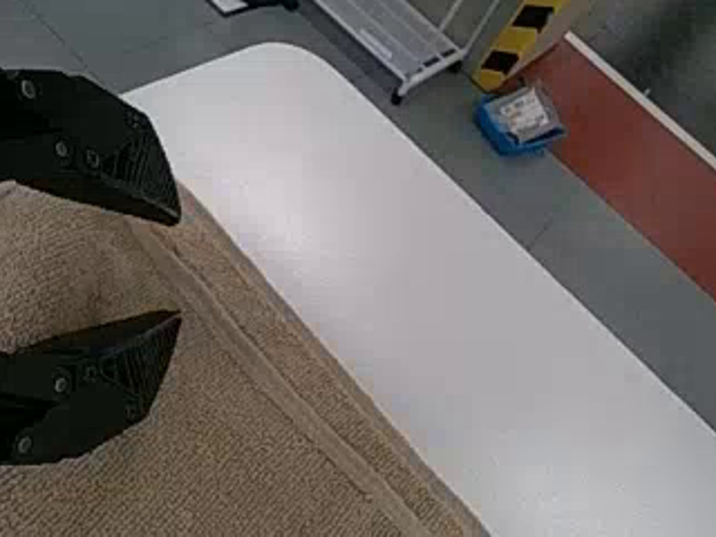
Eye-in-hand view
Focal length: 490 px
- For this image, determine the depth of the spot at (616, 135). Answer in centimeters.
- 209.1 cm
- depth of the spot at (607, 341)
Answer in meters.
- 0.289 m
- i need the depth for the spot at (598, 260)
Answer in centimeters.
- 163.1 cm
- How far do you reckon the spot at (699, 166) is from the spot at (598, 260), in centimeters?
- 106.2 cm
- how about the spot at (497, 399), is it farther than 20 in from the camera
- No
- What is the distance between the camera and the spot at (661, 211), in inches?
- 75.6 in
